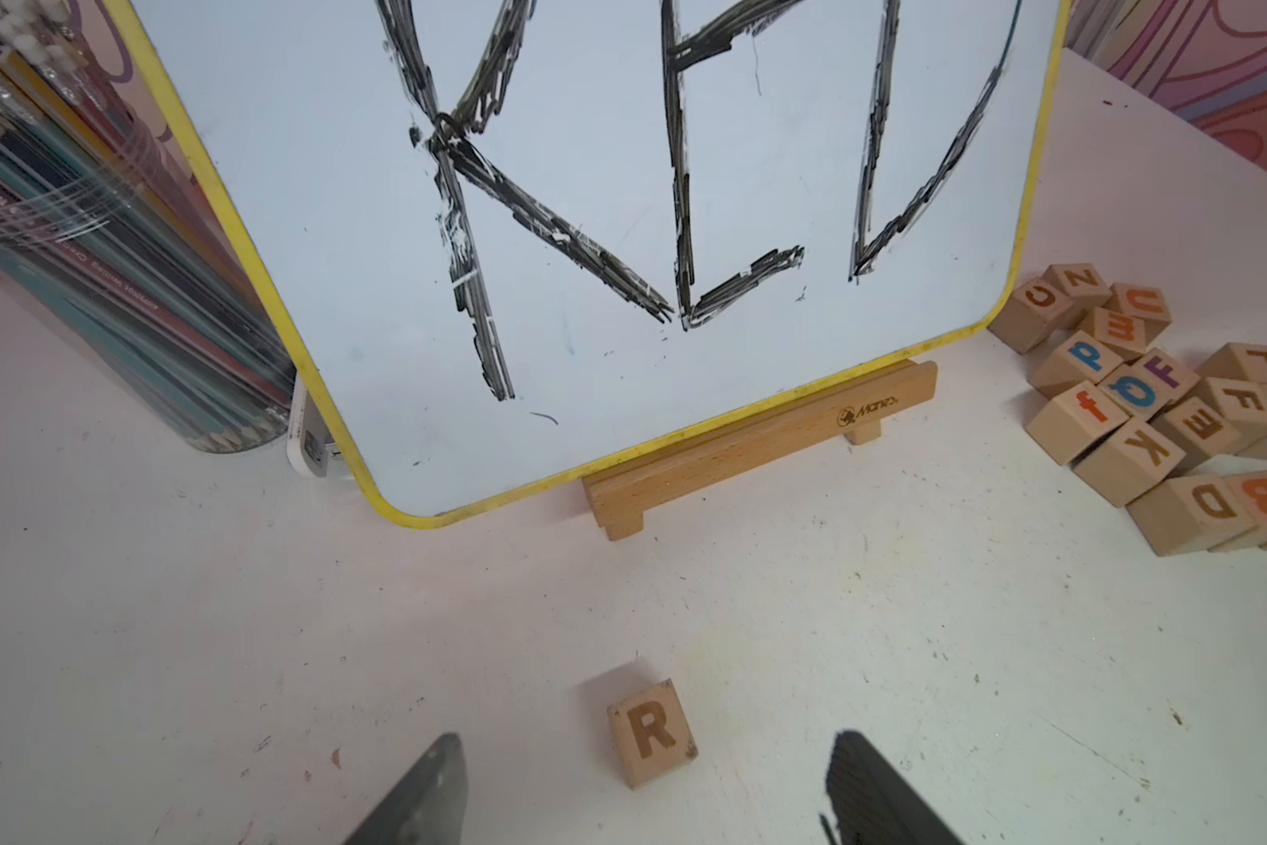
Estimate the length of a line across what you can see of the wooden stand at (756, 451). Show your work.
Physical size ≈ 18.6 cm
Edge pixels: (593, 511), (934, 386)
Size in the image = √((934 - 593)² + (511 - 386)²) = 363 px
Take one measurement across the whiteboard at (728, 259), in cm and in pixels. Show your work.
Physical size ≈ 34.7 cm
Edge pixels: (243, 259), (1014, 259)
Size in the image = 1014 - 243 = 771 px
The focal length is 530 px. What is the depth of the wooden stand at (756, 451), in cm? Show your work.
Distance = focal length · physical size / size in the image = 530 · 18.6 / 363 = 27.2 cm
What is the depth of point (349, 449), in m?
0.207
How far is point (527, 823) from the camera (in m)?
0.222
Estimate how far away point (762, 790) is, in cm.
22.8
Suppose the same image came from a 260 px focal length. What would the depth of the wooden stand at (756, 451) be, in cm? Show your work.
Distance = focal length · physical size / size in the image = 260 · 18.6 / 363 = 13.3 cm
